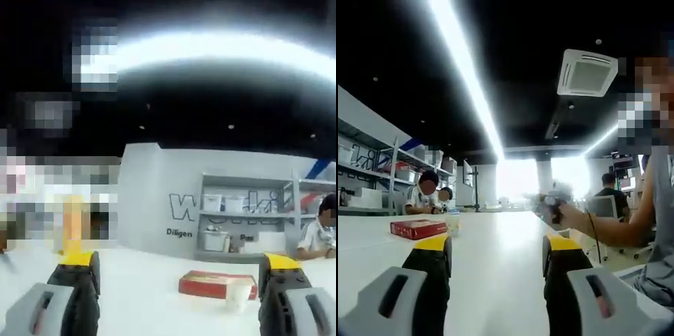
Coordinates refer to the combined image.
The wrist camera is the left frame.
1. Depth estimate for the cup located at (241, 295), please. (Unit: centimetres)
26.0 cm
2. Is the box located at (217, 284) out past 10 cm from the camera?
yep
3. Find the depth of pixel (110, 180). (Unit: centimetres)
367.7 cm
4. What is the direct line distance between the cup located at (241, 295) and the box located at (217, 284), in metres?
0.116 m
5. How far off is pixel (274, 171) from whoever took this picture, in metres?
2.766 m
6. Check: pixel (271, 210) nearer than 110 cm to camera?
nope
